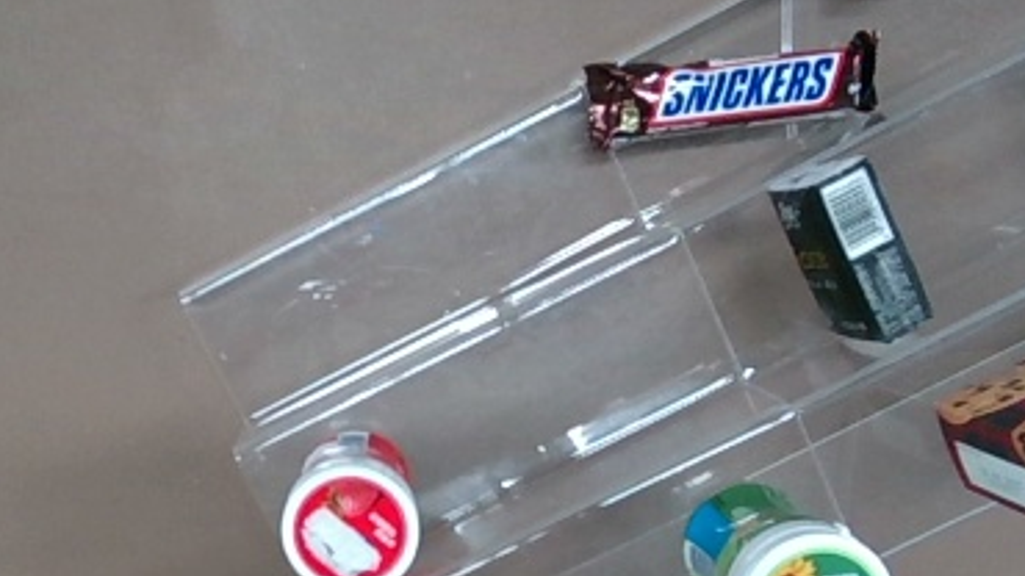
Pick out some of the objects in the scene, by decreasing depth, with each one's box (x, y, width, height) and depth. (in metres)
1. Snickers candy bar: [585, 30, 293, 120]; 0.505 m
2. small black box: [767, 158, 164, 183]; 0.423 m

